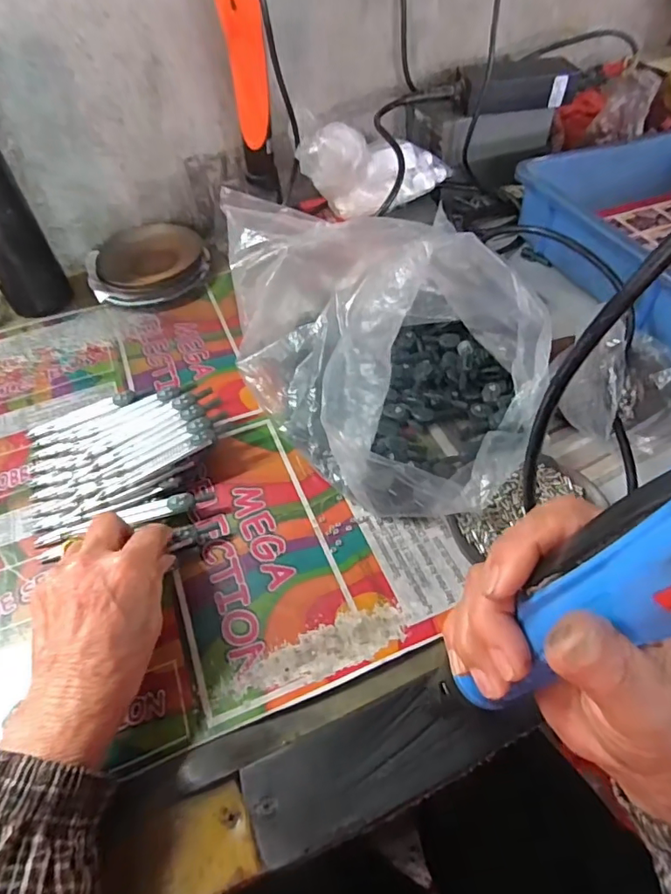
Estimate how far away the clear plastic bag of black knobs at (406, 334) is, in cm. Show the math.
Edge pixels: (385, 218), (385, 517)
Real size ~ 25.1 cm
Size in the image = 517 - 218 = 299 px
Focal length ~ 510 px
Distance from the camera = focal length * real size / size in the image = 510 * 25.1 / 299 = 42.8 cm
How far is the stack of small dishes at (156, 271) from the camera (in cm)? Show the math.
Edge pixels: (87, 276), (210, 253)
Real size ~ 14.3 cm
Size in the image = sqrt((210 - 87)**2 + (276 - 253)**2) = 125 px
Distance from the camera = focal length * real size / size in the image = 510 * 14.3 / 125 = 58.3 cm
